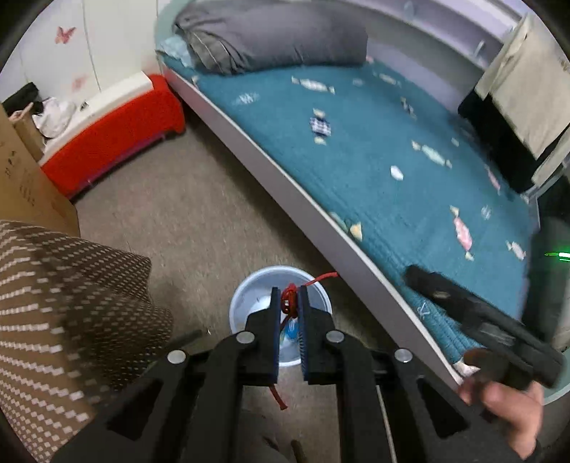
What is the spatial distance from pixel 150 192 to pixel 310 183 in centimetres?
80.2

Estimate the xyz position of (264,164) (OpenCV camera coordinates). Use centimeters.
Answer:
(-5.3, -17.4, 55.2)

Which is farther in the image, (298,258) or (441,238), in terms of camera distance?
(298,258)

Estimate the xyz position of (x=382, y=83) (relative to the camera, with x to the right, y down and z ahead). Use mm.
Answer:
(475, -737, 836)

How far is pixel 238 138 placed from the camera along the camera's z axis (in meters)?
0.59

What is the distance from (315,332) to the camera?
8.1 centimetres

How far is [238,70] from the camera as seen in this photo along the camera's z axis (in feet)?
2.12

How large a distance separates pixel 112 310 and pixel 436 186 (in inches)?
29.00

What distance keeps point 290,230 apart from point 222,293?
356 mm

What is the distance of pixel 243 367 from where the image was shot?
0.07 m

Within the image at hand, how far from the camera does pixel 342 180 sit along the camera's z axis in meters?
0.47

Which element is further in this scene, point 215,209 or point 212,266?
point 215,209

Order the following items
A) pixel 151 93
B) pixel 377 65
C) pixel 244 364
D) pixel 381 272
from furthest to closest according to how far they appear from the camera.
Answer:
pixel 377 65
pixel 151 93
pixel 381 272
pixel 244 364

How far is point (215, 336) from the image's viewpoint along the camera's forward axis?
2.184 feet

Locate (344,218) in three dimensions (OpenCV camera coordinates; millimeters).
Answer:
(121, -26, 435)

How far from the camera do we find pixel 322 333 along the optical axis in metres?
0.08

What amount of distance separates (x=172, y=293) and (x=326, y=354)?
79.0 centimetres

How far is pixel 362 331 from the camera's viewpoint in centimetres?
71.4

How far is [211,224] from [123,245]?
409mm

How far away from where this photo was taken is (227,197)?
0.92 metres

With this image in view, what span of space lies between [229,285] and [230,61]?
811mm

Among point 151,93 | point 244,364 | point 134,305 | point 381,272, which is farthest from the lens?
point 151,93
